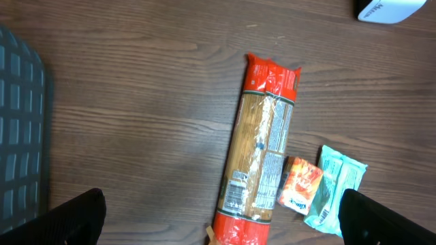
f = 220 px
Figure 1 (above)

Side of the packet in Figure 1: right.
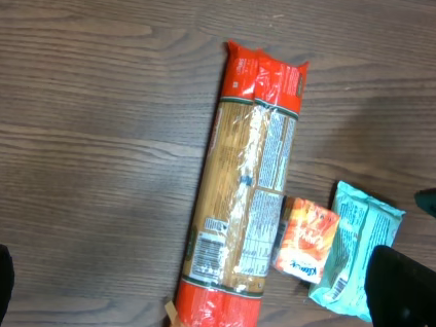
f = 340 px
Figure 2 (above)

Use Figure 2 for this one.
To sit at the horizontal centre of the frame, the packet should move left.
